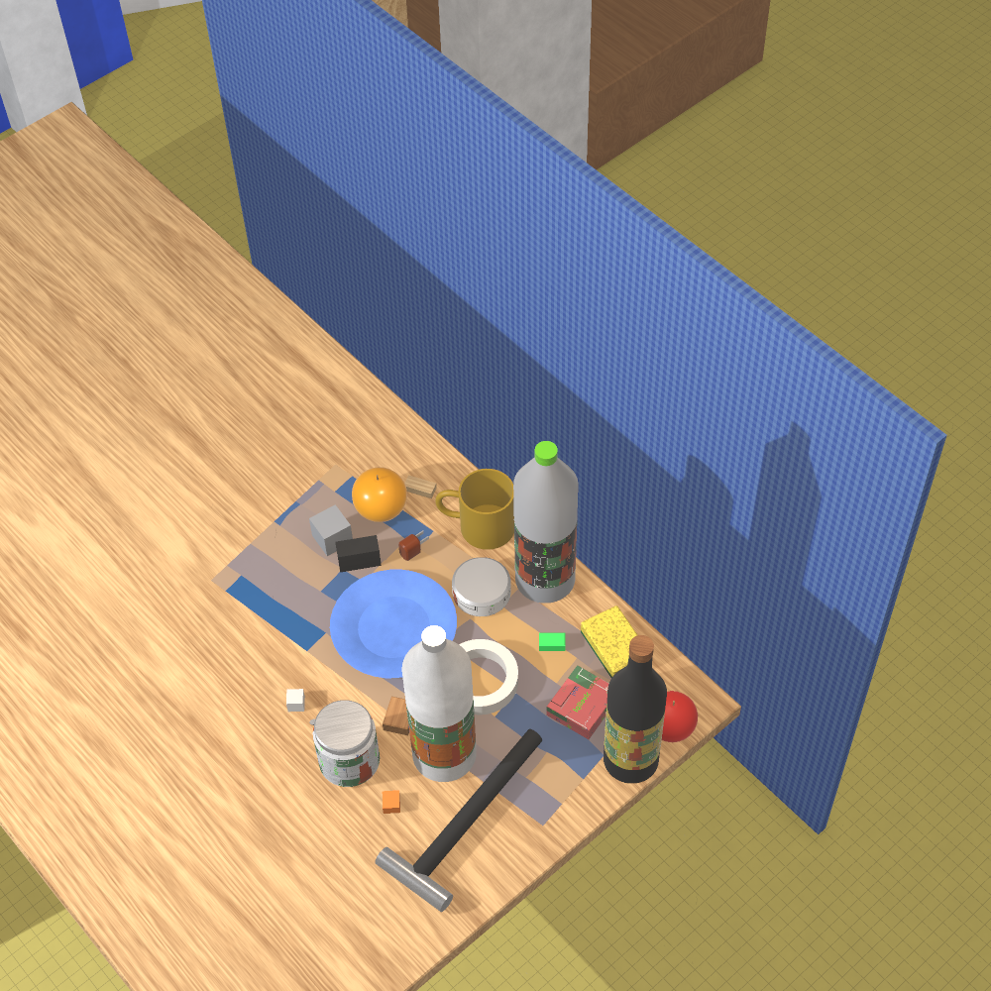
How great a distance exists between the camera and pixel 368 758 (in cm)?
236.4

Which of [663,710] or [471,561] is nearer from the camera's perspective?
[663,710]

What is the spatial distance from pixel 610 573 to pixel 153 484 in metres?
0.979

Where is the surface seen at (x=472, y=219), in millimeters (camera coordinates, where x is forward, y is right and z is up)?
(2955, -39, 460)

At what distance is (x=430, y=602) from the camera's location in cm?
256.6

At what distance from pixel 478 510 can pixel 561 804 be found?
494 millimetres

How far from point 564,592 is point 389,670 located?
10.96 inches

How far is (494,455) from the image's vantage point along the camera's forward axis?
3443 millimetres

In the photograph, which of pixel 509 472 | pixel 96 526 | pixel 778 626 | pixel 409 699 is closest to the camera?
pixel 409 699

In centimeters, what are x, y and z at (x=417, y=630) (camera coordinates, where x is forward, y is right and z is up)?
(254.5, -11.2, -19.4)

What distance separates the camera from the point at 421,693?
7.287 feet

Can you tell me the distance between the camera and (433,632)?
7.167 ft

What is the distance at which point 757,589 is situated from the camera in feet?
9.563

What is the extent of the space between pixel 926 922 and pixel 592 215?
1437 mm

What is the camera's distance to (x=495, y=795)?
238.1cm

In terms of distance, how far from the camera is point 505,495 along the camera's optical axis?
2631 millimetres

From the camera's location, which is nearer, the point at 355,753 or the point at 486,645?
the point at 355,753
